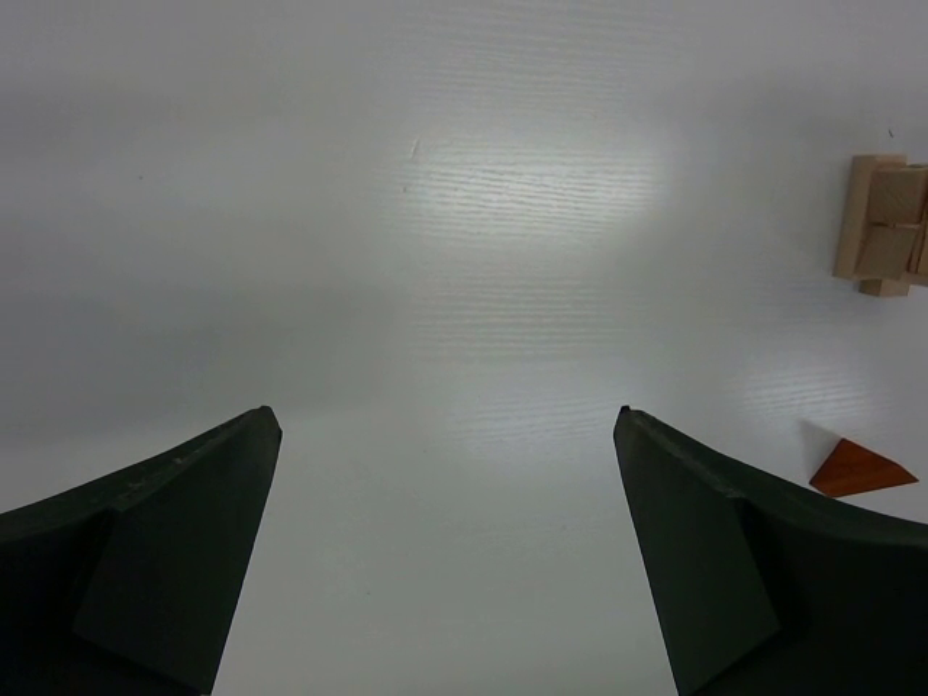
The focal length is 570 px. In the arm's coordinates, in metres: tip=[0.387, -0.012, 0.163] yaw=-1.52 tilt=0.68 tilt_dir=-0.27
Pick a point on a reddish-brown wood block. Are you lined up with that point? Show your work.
Reddish-brown wood block: pixel (851, 470)
Going straight down, the gripper lands at: (381, 318)
Error right in the picture ≈ 0.320 m
Error up in the picture ≈ -0.122 m
Picture right, in the arm's axes = (cos(yaw), sin(yaw)) = (cos(-1.52), sin(-1.52)) = (0.051, -0.999)
Picture up, in the arm's axes = (-sin(yaw), cos(yaw)) = (0.999, 0.051)
Move = error right * picture right + error up * picture up = 0.320 * (0.051, -0.999) + (-0.122) * (0.999, 0.051) = (-0.106, -0.326) m
New position = tip + move = (0.387, -0.012) + (-0.106, -0.326) = (0.281, -0.338) m
Length of the move = sqrt((-0.106)^2 + (-0.326)^2) = 0.343 m
Lined up (within 0.02 m)? 0.343 >= 0.02, so no
